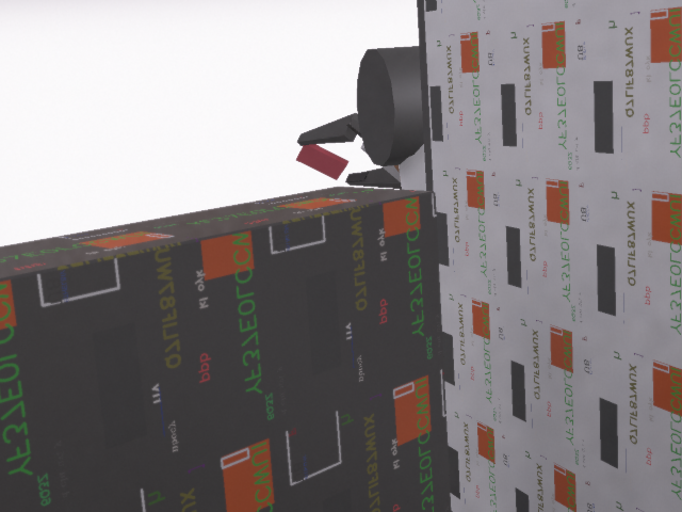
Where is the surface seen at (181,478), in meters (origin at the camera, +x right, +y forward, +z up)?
(-0.050, 0.301, -0.069)

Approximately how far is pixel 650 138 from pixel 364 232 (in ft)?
0.400

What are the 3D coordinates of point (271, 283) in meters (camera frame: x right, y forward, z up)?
(-0.023, 0.319, -0.009)

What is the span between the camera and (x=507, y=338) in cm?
49.0

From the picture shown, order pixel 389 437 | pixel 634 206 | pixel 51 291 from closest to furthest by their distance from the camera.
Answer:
pixel 51 291, pixel 389 437, pixel 634 206

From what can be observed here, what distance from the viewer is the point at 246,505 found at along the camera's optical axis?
0.320 meters

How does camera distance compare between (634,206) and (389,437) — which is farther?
(634,206)

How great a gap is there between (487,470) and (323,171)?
609 mm

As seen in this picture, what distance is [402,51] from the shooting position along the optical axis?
28.07 inches

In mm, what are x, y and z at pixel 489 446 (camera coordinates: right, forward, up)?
(80, 521, -103)

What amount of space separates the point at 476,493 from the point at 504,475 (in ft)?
0.118

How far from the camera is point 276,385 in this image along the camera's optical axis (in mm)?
324

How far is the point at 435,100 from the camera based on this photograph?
1.717ft

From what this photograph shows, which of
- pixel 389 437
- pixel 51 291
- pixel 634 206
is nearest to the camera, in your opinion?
pixel 51 291

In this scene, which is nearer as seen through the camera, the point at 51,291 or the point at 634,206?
the point at 51,291

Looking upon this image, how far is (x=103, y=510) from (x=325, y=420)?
89mm

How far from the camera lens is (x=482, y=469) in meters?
0.532

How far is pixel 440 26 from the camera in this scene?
1.666 ft

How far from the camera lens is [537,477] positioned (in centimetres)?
48.3

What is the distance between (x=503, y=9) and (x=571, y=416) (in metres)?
0.194

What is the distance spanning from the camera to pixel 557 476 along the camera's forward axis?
466mm

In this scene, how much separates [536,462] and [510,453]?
23 mm
